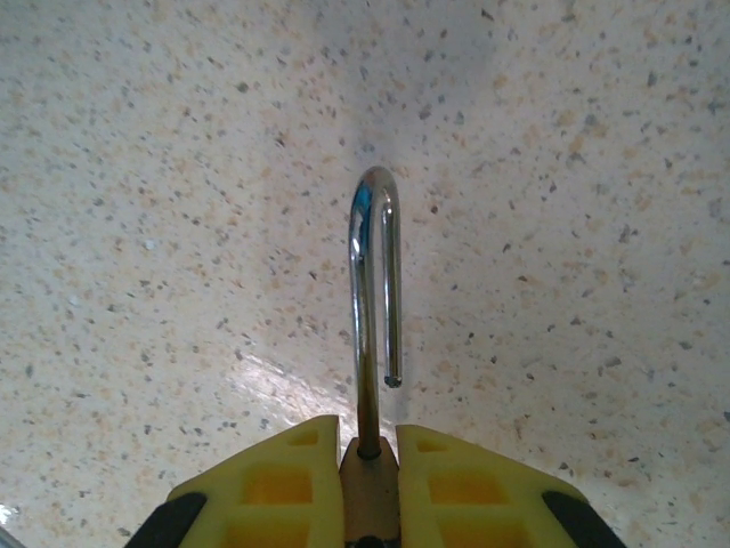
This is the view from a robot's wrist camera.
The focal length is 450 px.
The padlock located at x=368, y=497 sits 74 mm from the camera.
The distance between the lens and pixel x=256, y=202 is 142 mm.
Between the thin silver shackle located at x=363, y=297 and pixel x=646, y=486, the one that comes first in depth is the thin silver shackle located at x=363, y=297.
Judging by eye, pixel x=83, y=235 is 166 mm from the camera.
